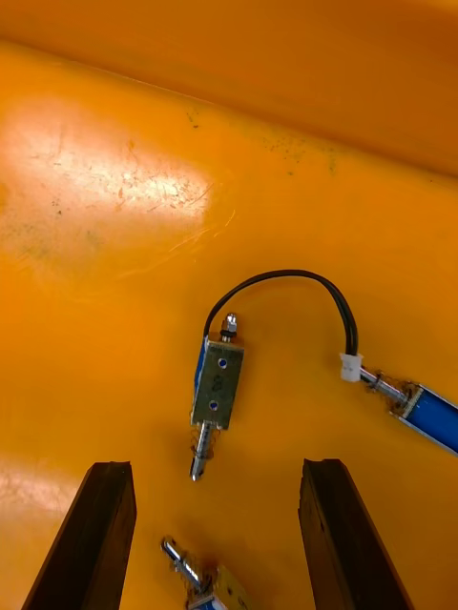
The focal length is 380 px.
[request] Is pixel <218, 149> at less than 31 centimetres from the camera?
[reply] yes
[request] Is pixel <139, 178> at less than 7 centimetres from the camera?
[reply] no
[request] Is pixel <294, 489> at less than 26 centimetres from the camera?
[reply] yes
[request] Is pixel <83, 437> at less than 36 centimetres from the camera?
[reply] yes
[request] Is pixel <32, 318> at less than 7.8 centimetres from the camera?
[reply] no
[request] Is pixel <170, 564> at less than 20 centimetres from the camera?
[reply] yes
